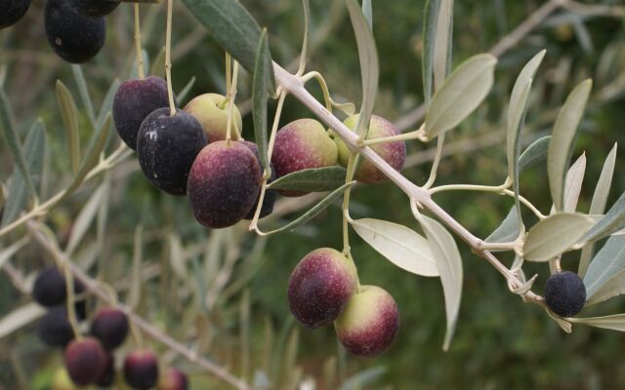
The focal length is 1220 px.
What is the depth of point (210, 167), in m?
0.31
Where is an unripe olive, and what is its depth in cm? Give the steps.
Pixel: (302, 149)
Edge pixels: (275, 172), (325, 130)
Apparent size = √((325 − 275)² + (172 − 130)²) = 65 px
Actual size ≈ 1.8 cm
Distance = focal length × actual size / apparent size = 1220 × 1.8 / 65 = 33.8 cm
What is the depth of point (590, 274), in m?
0.34
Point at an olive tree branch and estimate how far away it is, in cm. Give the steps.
Pixel: (395, 175)
Edge pixels: (273, 68), (541, 302)
Apparent size = √((541 − 273)² + (302 − 68)²) = 356 px
Actual size ≈ 9.3 cm
Distance = focal length × actual size / apparent size = 1220 × 9.3 / 356 = 31.9 cm
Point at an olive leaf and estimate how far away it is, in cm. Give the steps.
Pixel: (520, 122)
Edge pixels: (520, 225), (539, 52)
Apparent size = √((539 − 520)² + (225 − 52)²) = 174 px
Actual size ≈ 4.6 cm
Distance = focal length × actual size / apparent size = 1220 × 4.6 / 174 = 32.3 cm
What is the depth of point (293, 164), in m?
0.34
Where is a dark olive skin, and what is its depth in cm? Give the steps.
Pixel: (169, 148)
Edge pixels: (165, 191), (169, 109)
Apparent size = √((169 − 165)² + (191 − 109)²) = 82 px
Actual size ≈ 2.2 cm
Distance = focal length × actual size / apparent size = 1220 × 2.2 / 82 = 32.7 cm
